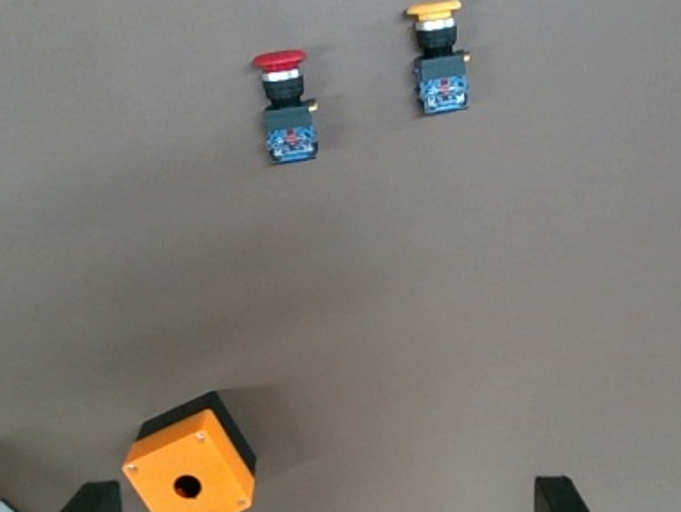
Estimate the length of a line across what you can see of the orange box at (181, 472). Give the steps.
Physical span ≈ 8.9 cm
Endpoints: (139, 494), (244, 441)
Span in the image = √((244 - 139)² + (494 - 441)²) = 118 px
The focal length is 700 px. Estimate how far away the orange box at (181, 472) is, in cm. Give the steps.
Depth = focal length × physical span / span in the image = 700 × 8.9 / 118 = 52.8 cm
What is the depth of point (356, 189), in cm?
54.7
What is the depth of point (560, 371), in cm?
60.6
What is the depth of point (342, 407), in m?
0.599
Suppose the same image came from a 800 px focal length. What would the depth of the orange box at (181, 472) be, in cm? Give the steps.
Depth = focal length × physical span / span in the image = 800 × 8.9 / 118 = 60.3 cm
